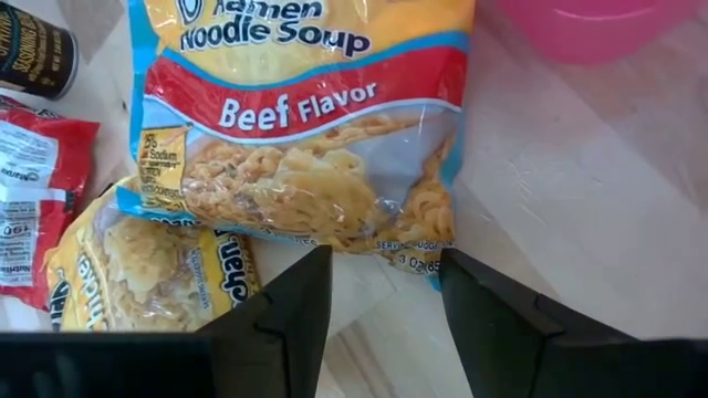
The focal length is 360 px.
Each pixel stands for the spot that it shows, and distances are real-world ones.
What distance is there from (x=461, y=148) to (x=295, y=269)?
0.242 feet

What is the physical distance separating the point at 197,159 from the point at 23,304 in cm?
23.5

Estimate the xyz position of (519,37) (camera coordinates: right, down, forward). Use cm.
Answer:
(5.7, -5.7, 12.3)

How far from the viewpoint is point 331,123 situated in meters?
0.10

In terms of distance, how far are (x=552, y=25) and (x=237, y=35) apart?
103mm

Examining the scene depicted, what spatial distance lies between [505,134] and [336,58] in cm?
6.3

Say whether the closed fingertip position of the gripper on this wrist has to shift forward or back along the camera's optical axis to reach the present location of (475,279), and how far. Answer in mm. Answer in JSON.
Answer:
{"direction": "back", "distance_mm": 28}

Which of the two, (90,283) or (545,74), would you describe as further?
(90,283)

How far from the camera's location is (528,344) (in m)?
0.06

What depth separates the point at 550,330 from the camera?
0.06 meters

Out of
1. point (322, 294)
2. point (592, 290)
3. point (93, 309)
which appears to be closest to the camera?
point (322, 294)

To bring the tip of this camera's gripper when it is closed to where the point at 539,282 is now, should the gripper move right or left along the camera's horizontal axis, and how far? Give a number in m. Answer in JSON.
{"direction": "right", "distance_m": 0.050}

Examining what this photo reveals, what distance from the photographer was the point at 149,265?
14.4 centimetres

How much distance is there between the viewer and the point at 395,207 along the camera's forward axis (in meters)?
0.11

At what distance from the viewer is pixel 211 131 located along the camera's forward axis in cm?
11.6

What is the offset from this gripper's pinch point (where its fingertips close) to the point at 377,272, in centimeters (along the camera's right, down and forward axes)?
(-0.1, 0.9, 3.2)

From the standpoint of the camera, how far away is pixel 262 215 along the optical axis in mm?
116

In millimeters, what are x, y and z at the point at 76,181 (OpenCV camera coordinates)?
(-165, -12, 213)

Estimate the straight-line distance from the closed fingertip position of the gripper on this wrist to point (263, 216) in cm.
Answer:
4.2

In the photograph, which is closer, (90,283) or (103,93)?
(90,283)

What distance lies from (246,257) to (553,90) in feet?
0.44

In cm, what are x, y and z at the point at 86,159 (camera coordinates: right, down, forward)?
(-16.2, -2.6, 21.7)

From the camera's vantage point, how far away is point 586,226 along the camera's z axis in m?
0.11

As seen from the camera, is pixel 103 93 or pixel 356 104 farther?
pixel 103 93

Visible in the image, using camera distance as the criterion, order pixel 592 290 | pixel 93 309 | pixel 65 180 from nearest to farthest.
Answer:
pixel 592 290 → pixel 93 309 → pixel 65 180

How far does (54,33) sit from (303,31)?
0.729ft

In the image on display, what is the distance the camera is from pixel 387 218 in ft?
0.35
